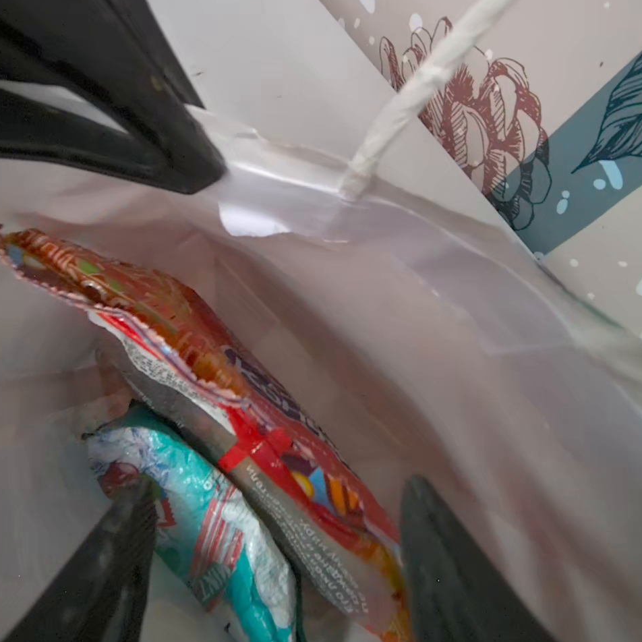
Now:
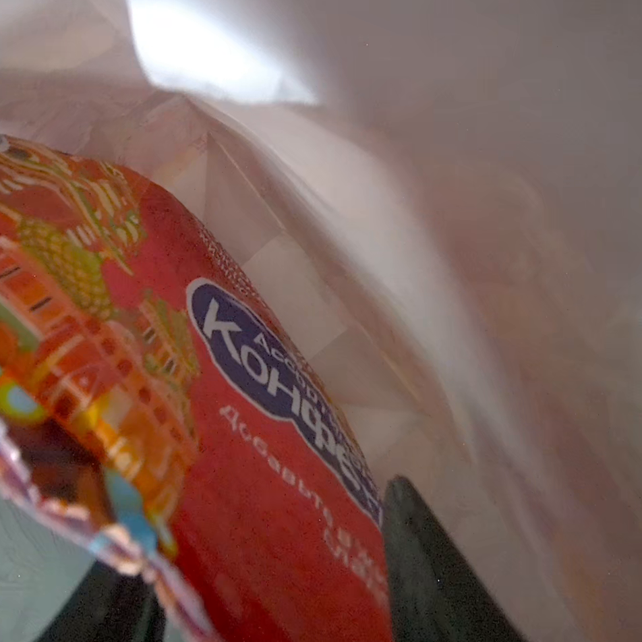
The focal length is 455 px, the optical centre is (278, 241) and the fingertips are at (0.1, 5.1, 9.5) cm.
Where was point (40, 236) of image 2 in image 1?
[159, 294]
